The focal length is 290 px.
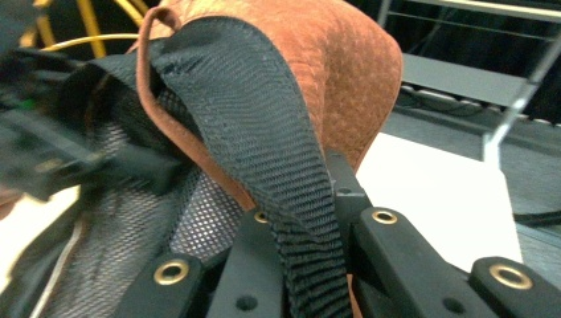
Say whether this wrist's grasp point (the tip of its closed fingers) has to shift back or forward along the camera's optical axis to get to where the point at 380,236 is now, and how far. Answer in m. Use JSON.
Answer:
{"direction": "back", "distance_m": 0.047}

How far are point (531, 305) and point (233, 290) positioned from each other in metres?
0.05

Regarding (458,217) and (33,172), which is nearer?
(33,172)

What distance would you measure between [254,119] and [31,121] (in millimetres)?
121

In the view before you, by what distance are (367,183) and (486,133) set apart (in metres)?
1.65

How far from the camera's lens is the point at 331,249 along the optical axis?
0.07 metres

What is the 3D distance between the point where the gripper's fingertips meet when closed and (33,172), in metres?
0.12

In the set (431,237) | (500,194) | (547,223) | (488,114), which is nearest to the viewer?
(431,237)

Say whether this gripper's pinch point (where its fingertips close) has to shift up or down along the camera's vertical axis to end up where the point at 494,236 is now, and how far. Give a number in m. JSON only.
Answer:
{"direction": "down", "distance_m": 0.095}

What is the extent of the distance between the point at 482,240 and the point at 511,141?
65.89 inches

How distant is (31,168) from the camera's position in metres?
0.12

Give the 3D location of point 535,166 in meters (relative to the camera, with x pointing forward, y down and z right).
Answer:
(1.466, 0.039, 1.310)

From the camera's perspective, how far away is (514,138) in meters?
1.66

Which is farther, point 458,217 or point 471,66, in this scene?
point 471,66

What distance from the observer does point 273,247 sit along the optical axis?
6.5 centimetres

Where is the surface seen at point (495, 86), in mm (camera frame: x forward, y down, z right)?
(1461, -368, 1104)

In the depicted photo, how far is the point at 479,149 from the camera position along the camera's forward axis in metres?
1.56

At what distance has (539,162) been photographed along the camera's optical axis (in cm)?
149.5

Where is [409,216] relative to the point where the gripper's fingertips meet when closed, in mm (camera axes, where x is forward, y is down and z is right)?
(278, 72, 167)

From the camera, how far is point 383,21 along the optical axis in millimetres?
1616

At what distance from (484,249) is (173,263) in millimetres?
413

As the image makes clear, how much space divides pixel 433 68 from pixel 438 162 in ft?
4.34

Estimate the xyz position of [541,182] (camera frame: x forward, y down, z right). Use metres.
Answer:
(1.370, 0.113, 1.255)

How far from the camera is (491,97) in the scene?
58.77 inches

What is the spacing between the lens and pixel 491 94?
1488 mm

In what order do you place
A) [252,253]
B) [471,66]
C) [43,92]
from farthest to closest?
[471,66] > [43,92] > [252,253]

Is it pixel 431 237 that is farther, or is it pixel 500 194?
pixel 500 194
